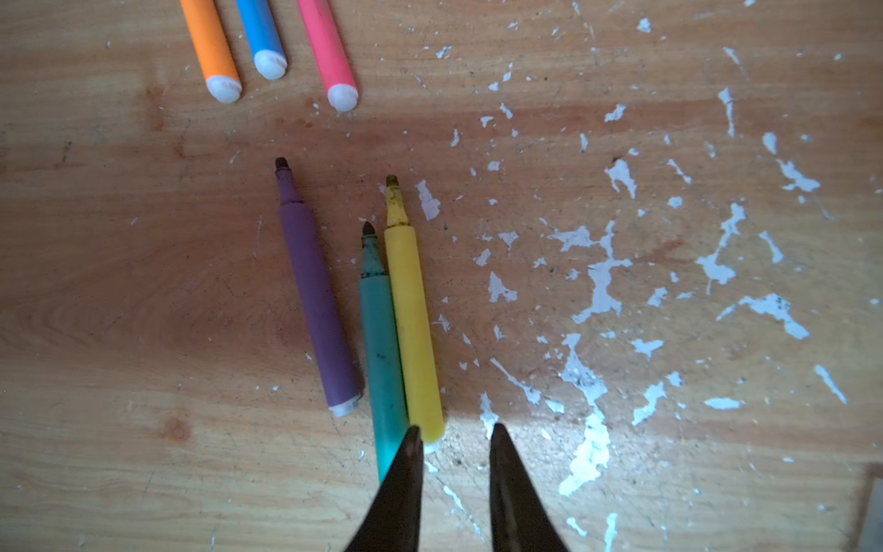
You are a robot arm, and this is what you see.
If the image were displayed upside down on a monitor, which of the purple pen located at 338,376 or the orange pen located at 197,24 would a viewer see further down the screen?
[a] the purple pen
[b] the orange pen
[b]
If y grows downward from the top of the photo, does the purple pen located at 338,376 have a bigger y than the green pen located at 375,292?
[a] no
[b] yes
[b]
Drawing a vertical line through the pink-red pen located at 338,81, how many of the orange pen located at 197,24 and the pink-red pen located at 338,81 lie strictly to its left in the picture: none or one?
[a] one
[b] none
[a]
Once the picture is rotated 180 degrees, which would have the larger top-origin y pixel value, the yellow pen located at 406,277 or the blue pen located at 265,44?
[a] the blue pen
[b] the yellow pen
[a]
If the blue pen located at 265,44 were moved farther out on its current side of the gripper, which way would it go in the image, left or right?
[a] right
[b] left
[b]
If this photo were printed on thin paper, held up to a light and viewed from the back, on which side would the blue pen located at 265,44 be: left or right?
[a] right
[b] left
[a]
